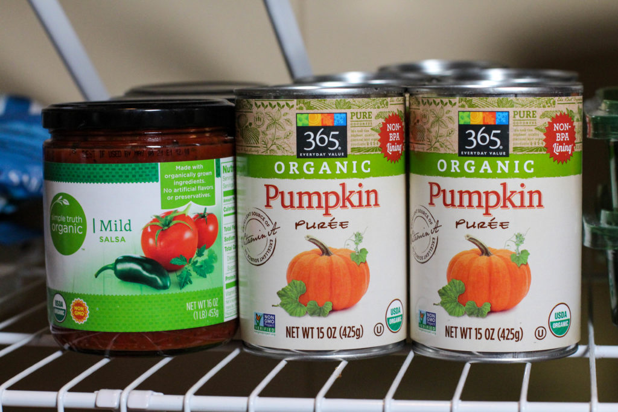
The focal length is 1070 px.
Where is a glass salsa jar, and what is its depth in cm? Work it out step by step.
Location: (140, 225)
Opposite edges: (139, 101), (143, 354)
Apparent size = sqrt((143 - 139)**2 + (354 - 101)**2) = 253 px
Actual size ~ 10.6 cm
Depth = focal length * actual size / apparent size = 1070 * 10.6 / 253 = 44.8 cm
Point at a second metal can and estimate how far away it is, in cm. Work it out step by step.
Location: (495, 221)
Opposite edges: (495, 359), (498, 82)
Apparent size = sqrt((498 - 495)**2 + (359 - 82)**2) = 277 px
Actual size ~ 11.4 cm
Depth = focal length * actual size / apparent size = 1070 * 11.4 / 277 = 44.0 cm
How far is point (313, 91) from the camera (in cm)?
43.5
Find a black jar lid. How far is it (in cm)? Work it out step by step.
Location: (140, 115)
Opposite edges: (43, 117), (233, 113)
Apparent size = sqrt((233 - 43)**2 + (117 - 113)**2) = 190 px
Actual size ~ 7.9 cm
Depth = focal length * actual size / apparent size = 1070 * 7.9 / 190 = 44.5 cm
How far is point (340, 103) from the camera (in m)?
0.437
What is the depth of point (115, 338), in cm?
45.1
